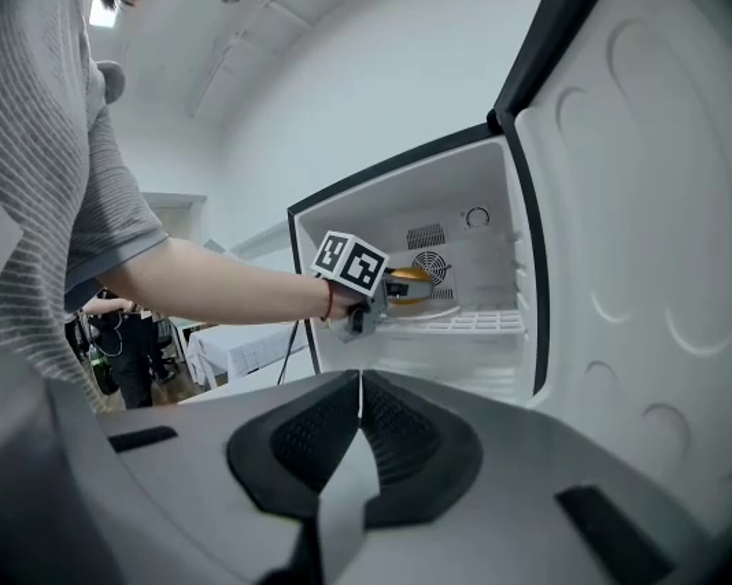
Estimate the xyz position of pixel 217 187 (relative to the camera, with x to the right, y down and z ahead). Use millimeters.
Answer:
(-1820, -1253, 1981)

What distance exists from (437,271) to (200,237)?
115.44 inches

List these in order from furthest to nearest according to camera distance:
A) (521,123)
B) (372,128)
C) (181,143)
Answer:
(181,143), (372,128), (521,123)

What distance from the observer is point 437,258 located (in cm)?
45.8

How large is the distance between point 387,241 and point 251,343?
98.8 centimetres

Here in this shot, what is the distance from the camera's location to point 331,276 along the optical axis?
0.865ft

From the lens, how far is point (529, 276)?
0.190m

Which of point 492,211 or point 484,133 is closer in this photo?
point 484,133

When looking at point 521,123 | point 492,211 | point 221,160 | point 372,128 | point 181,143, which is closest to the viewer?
point 521,123

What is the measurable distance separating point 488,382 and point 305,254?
1.596 feet

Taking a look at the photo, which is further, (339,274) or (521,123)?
(339,274)

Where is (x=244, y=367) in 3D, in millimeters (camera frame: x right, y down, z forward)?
(-672, 436, 1039)

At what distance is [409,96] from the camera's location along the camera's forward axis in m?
0.757

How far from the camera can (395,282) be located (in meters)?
0.320

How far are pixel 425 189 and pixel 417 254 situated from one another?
190mm

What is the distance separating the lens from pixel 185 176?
160.4 cm

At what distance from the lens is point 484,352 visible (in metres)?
0.431

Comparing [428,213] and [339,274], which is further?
[428,213]

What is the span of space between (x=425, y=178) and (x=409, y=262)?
246mm

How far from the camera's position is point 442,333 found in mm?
304

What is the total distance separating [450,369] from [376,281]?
344mm

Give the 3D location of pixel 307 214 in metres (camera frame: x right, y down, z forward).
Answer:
(-0.113, -0.150, 0.372)

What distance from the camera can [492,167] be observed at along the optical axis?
0.735 ft
